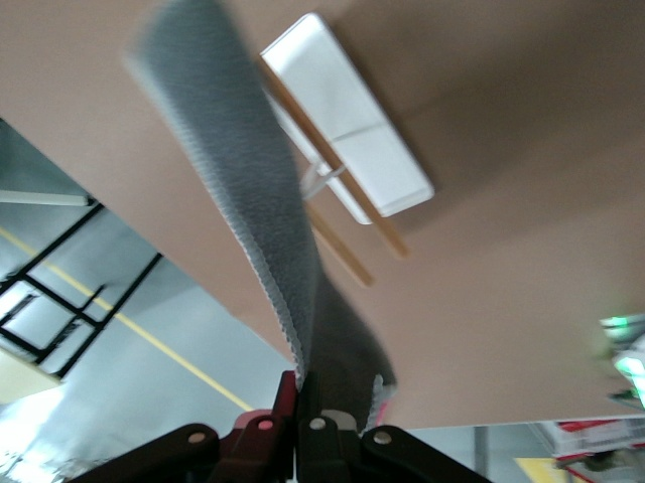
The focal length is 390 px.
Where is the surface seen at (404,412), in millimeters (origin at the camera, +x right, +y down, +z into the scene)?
(172, 362, 846)

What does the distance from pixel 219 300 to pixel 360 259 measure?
0.997 ft

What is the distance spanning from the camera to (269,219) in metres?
0.144

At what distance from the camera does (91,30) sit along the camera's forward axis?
442 mm

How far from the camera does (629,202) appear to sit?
417 millimetres

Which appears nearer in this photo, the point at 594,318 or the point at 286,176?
the point at 286,176

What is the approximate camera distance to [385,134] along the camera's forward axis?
43.1cm

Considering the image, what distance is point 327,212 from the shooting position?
0.531 meters

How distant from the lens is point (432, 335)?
647 millimetres

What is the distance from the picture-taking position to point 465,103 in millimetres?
393

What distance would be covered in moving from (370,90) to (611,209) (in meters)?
0.296

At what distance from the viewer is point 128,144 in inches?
21.18

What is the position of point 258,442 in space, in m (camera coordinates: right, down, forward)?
(-0.019, 0.054, 0.107)

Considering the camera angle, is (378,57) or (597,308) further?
(597,308)

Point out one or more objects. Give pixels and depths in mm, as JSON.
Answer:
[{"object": "cloth", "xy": [253, 201], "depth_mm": 140}]

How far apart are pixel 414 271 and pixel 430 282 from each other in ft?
0.102

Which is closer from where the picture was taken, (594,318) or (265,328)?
(594,318)

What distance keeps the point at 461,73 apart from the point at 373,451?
37.1 cm
